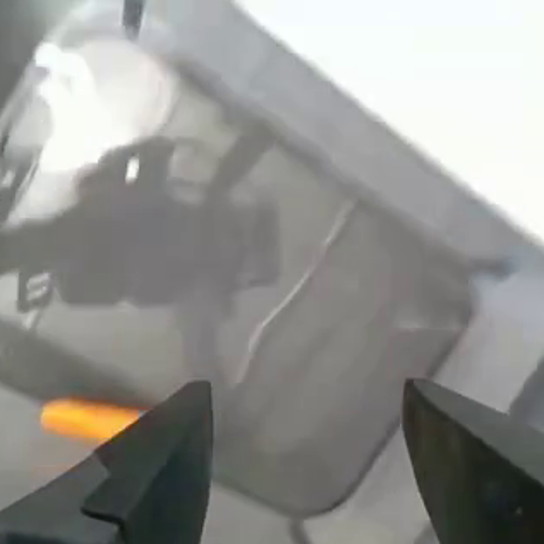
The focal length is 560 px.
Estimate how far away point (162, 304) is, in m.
0.192
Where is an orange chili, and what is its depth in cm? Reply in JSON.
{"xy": [93, 416], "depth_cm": 18.0}
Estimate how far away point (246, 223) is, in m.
0.192
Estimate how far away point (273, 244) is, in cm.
19.6
